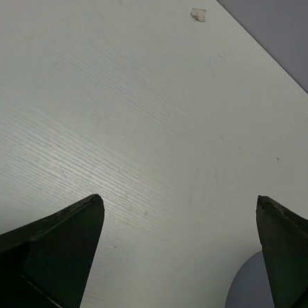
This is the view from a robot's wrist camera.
Along the approach direction, how far is the small white scrap at <199, 14> past the fingertips? Answer in a sentence. The gripper's remaining advance to be level with the small white scrap at <199, 14> is 362 millimetres.
Measure the sideways offset of the small white scrap at <199, 14> from the jaws. Answer in a sentence. The lateral offset of the small white scrap at <199, 14> from the gripper fingertips is 19 millimetres right.
